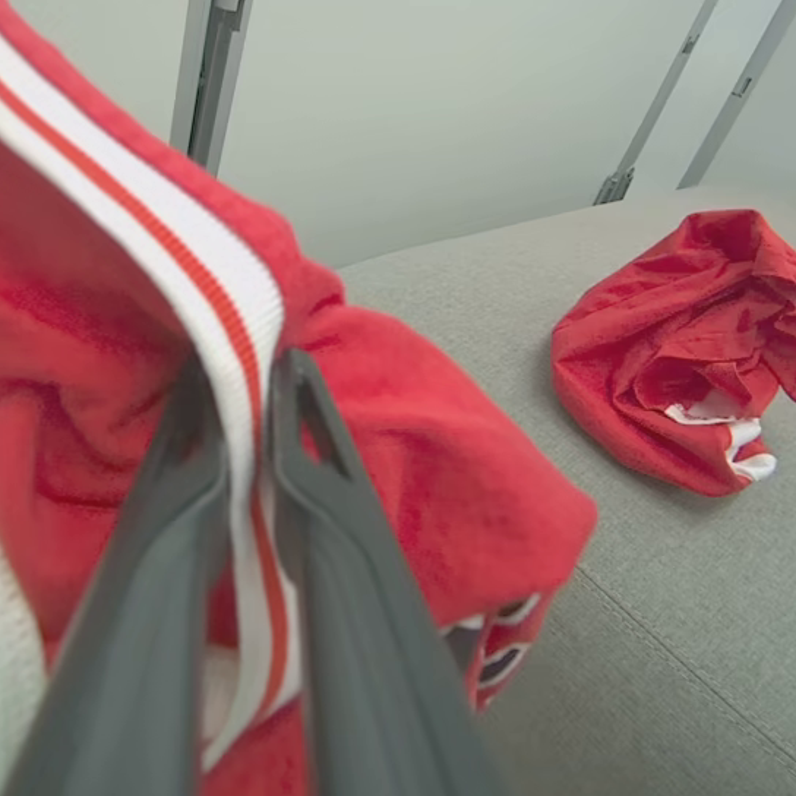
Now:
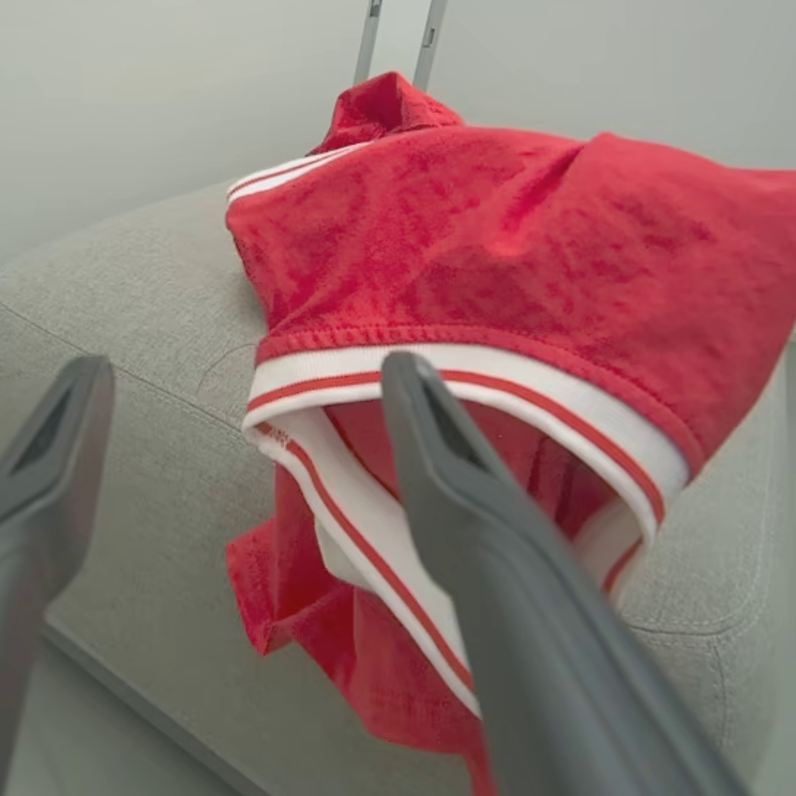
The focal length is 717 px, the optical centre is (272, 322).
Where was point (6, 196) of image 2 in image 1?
[296, 194]
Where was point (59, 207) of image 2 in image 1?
[336, 208]
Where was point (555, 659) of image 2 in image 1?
on the gripper
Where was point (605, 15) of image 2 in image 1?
out of view
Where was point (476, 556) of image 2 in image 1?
on the gripper
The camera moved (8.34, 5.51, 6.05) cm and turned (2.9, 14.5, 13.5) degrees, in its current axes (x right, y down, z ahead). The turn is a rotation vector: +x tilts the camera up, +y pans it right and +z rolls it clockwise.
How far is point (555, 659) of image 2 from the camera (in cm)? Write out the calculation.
Same point in image 1: it moves with the camera, so can't triangulate
Depth by eye ~ 5.6 cm
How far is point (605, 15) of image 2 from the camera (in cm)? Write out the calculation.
Same point in image 1: out of view, so can't triangulate
Depth by eye ~ 122.8 cm
